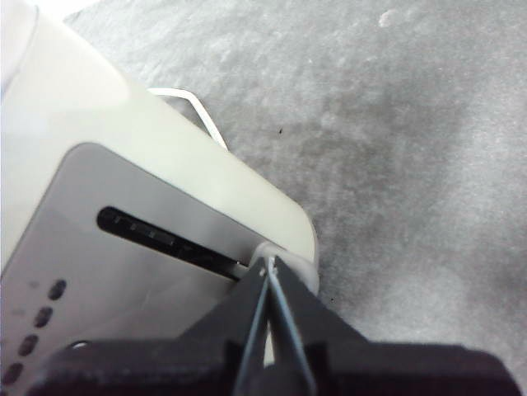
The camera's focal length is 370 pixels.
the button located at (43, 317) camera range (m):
0.10
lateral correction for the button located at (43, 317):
left
